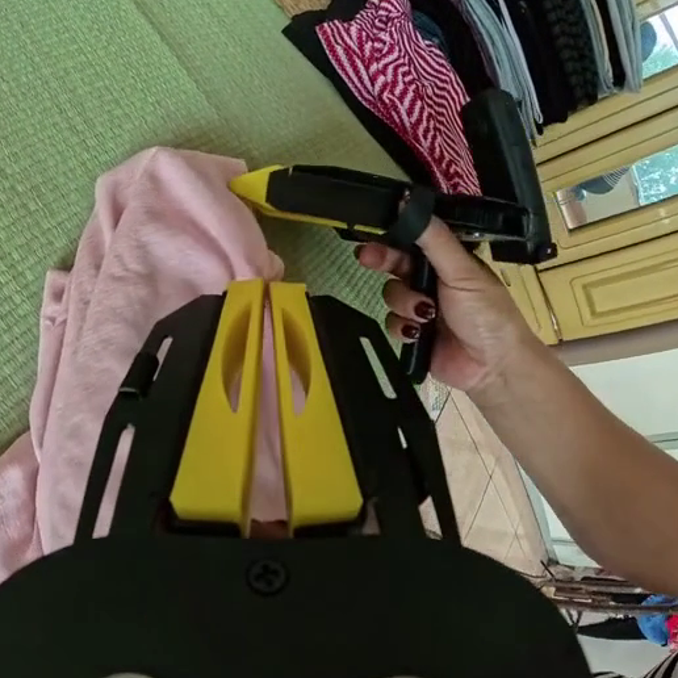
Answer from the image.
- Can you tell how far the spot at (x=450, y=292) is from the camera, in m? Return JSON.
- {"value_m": 0.194}
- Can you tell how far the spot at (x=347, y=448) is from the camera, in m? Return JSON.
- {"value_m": 0.077}
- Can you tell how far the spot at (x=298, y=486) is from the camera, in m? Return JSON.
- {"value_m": 0.069}
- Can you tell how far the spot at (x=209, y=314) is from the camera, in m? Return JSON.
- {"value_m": 0.100}
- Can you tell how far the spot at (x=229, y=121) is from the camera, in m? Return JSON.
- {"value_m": 0.233}
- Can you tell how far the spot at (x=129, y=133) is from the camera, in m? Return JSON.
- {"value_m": 0.178}
